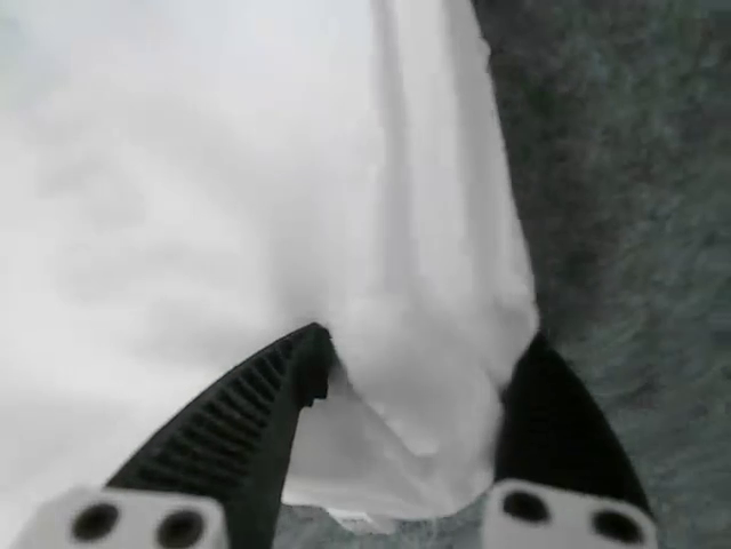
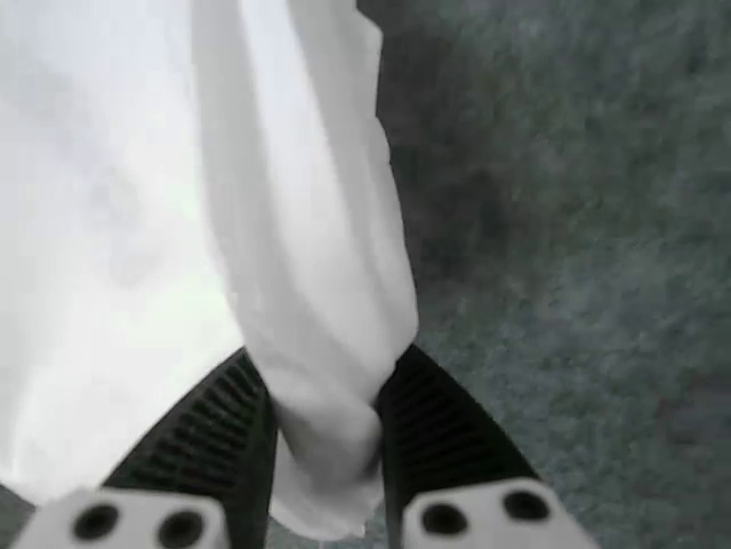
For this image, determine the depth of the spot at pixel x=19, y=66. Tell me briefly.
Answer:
Approximately 5.2 inches.
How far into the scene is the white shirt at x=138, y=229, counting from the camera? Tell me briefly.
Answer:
Around 5.6 inches.
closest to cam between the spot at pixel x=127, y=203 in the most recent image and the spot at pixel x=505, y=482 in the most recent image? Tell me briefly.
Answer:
The spot at pixel x=505, y=482 in the most recent image is closest.
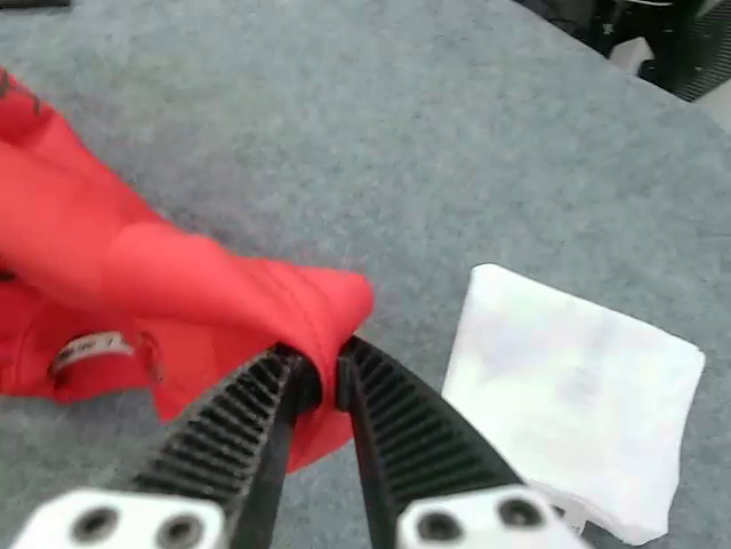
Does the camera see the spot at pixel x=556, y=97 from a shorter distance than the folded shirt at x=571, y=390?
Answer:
no
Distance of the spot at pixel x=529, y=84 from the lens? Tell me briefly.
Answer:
Depth: 16.3 inches.
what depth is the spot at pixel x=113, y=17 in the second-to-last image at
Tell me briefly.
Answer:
Its depth is about 4.9 inches.
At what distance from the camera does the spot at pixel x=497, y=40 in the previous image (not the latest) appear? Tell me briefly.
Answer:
The depth is 4.9 inches.
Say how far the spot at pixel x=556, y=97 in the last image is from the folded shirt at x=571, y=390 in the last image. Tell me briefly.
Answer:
9.0 inches or so.
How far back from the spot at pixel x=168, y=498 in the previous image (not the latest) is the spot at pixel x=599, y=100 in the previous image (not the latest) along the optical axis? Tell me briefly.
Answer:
That's about 2.0 inches.
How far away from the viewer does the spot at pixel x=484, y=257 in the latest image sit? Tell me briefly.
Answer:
The spot at pixel x=484, y=257 in the latest image sits about 14.7 inches away.
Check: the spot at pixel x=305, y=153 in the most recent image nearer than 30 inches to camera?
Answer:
yes
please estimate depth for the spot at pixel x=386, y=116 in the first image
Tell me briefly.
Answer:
Somewhere near 3.6 inches.
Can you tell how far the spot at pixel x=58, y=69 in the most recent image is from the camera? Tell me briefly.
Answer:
13.7 inches.
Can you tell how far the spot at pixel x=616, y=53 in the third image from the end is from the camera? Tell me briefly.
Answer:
It's roughly 3.4 inches from the lens.
